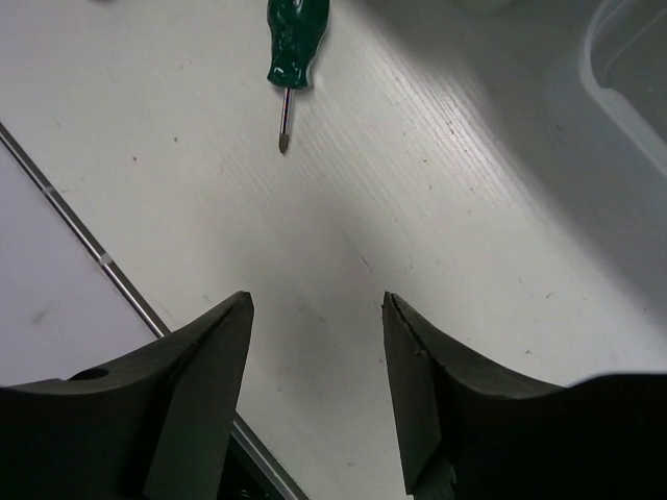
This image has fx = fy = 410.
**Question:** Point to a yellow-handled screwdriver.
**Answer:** not in this picture

**Question:** Is a screwdriver in the frame? Write 1 for yes and 0 for no.
**Answer:** 1

